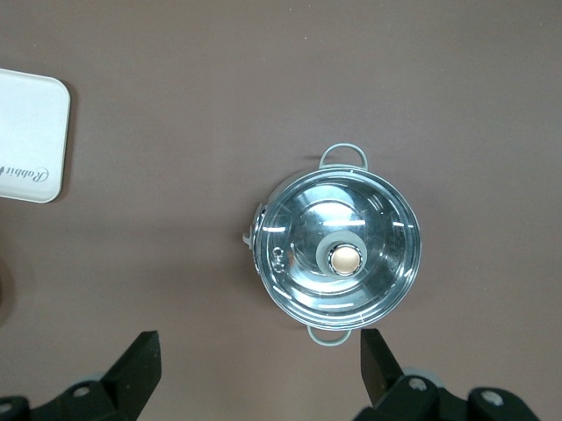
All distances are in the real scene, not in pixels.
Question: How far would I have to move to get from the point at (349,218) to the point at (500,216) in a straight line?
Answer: approximately 29.5 centimeters

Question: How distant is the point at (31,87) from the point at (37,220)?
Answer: approximately 23.8 centimeters

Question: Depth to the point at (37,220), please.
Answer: approximately 62.3 centimeters

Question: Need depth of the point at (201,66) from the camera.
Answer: approximately 60.0 centimeters

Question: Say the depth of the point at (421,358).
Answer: approximately 66.4 centimeters

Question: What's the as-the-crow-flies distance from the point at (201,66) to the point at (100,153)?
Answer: approximately 24.1 centimeters

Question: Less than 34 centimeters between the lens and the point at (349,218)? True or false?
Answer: false

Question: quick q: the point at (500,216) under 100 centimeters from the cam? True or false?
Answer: true

